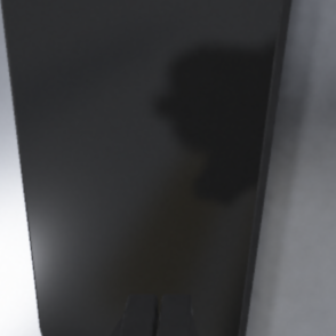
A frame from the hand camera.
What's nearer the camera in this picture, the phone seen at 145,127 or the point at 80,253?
the phone seen at 145,127
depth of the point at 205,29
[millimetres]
105 millimetres
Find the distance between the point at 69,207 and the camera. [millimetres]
139 millimetres
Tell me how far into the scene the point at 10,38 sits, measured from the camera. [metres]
0.121 metres
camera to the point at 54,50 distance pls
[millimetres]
119 millimetres
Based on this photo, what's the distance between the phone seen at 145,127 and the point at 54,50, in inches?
1.2 inches
